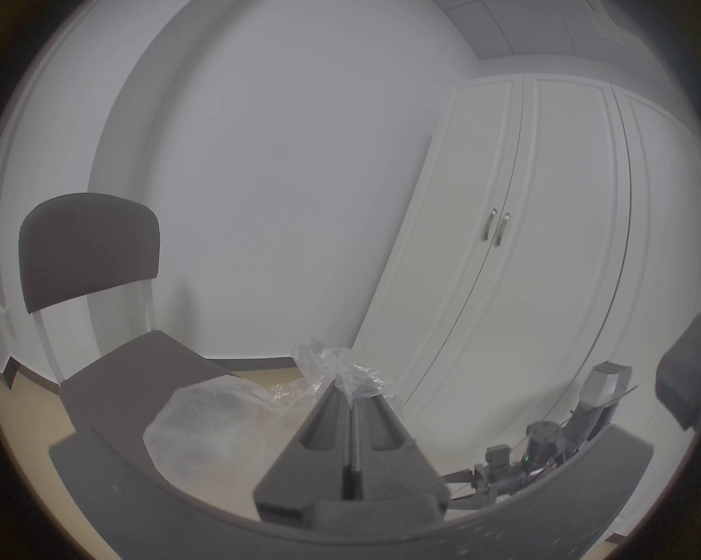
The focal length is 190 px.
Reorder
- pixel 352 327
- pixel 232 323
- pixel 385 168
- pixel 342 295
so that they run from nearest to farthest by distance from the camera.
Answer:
pixel 232 323 → pixel 385 168 → pixel 342 295 → pixel 352 327

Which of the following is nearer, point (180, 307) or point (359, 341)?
point (180, 307)

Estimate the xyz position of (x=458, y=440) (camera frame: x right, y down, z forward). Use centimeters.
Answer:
(37.2, 54.9, 46.5)

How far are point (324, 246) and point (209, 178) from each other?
1.824 feet

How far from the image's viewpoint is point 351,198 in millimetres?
848

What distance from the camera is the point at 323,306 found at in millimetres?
1023

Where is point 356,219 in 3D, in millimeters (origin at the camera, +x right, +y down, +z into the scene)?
(31, -306, 913)

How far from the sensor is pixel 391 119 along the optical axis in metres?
0.762

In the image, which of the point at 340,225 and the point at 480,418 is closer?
the point at 480,418

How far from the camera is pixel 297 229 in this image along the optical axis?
77.9 cm

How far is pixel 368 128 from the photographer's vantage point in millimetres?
734

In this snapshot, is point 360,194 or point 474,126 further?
point 360,194

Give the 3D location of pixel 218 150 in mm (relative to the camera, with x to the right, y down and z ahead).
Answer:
(-465, -461, 495)

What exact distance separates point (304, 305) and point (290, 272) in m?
0.200

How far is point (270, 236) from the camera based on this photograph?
0.730m

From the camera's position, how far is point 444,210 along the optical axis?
0.646 meters

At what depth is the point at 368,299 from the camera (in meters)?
1.182

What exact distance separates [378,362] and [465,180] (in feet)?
2.648

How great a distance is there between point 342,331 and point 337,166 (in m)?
0.934

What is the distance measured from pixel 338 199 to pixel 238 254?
0.491 meters

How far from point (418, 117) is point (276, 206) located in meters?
0.936

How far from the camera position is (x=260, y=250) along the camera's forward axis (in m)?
0.731

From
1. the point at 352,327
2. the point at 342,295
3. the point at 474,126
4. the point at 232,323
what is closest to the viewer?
the point at 474,126
